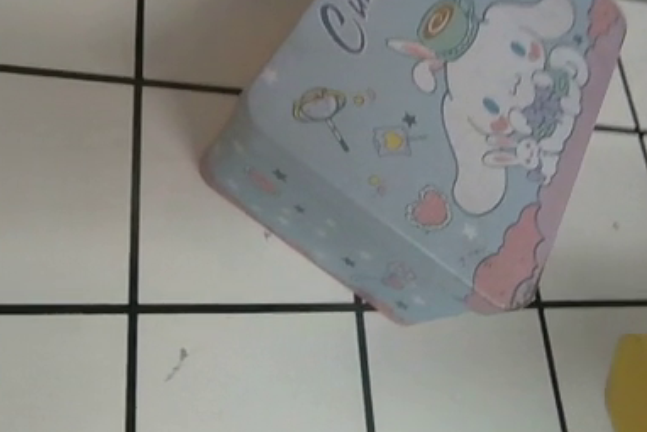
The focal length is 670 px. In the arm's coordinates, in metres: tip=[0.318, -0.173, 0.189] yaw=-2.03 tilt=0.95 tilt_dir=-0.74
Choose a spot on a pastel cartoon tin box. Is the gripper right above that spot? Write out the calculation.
Pastel cartoon tin box: at (405, 141)
Where the gripper would land: (100, 405)
Gap right in the picture ≈ 0.091 m
Gap up in the picture ≈ 0.089 m
Picture right, in the arm's axes = (cos(yaw), sin(yaw)) = (cos(-2.03), sin(-2.03)) = (-0.443, -0.896)
Picture up, in the arm's axes = (-sin(yaw), cos(yaw)) = (0.896, -0.443)
Move = gap right * picture right + gap up * picture up = 0.091 * (-0.443, -0.896) + 0.089 * (0.896, -0.443) = (0.039, -0.121) m
New position = tip + move = (0.318, -0.173) + (0.039, -0.121) = (0.357, -0.294) m
Length of the move = sqrt(0.039^2 + (-0.121)^2) = 0.127 m
Lined up (within 0.02 m)? 0.127 >= 0.02, so no
